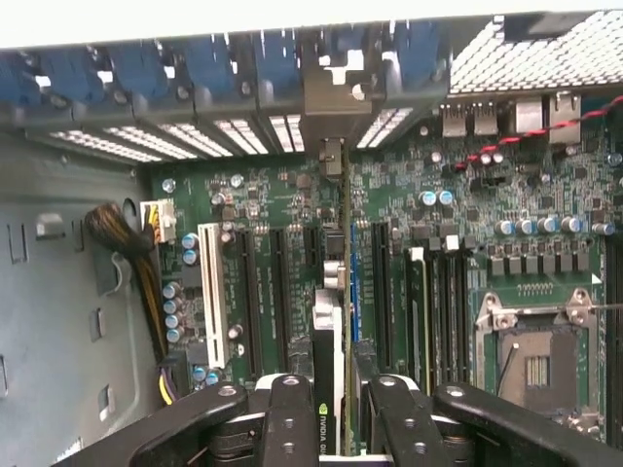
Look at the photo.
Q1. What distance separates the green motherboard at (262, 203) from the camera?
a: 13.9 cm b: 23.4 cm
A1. b

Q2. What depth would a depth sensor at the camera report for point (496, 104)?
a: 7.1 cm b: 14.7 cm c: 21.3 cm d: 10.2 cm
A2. c

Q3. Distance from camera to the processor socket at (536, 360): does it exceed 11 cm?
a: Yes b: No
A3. a

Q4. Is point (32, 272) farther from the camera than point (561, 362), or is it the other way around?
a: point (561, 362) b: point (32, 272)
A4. a

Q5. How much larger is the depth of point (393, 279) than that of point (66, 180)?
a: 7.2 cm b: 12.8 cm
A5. a

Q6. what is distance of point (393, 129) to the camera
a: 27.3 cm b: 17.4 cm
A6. b

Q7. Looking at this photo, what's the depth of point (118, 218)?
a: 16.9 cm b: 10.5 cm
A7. a

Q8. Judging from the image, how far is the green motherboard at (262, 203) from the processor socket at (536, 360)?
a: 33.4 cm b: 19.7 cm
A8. b

